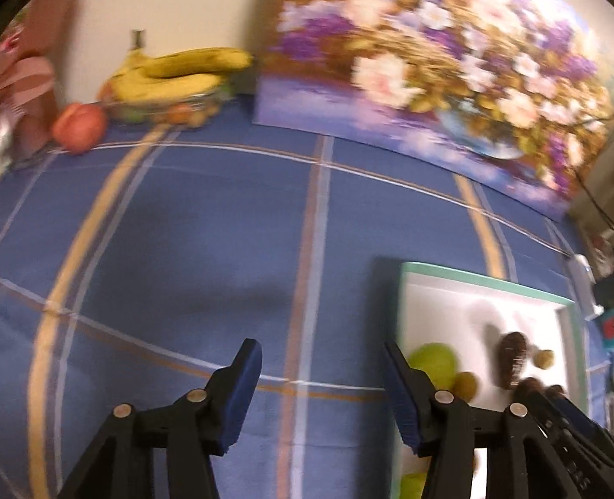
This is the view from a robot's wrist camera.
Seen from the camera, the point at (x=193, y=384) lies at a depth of 0.155 meters.
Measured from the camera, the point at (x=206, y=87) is 0.273 meters away.
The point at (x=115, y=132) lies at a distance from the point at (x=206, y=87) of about 0.163 meters.
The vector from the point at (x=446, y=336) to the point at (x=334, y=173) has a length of 0.202 meters.
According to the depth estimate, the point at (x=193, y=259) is 0.206 meters from the camera.
